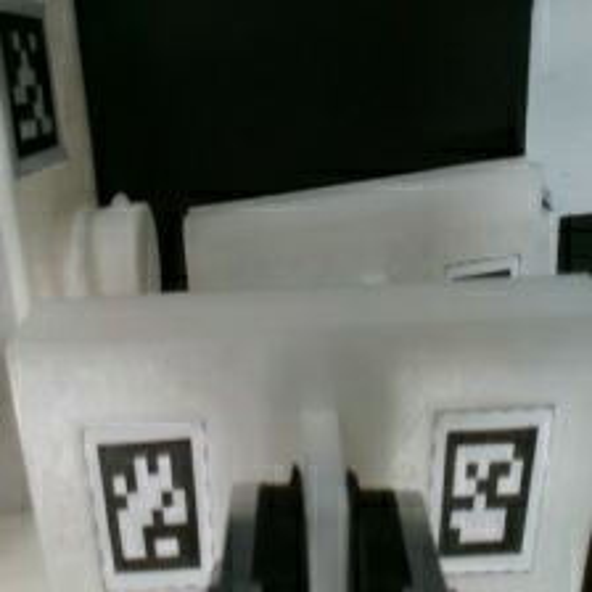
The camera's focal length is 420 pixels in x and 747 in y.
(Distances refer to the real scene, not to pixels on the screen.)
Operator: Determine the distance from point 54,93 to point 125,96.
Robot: 0.023 m
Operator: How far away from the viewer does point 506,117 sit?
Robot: 0.145 m
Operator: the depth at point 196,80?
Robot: 0.140 m
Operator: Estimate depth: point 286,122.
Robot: 0.144 m
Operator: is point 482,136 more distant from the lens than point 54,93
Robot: Yes
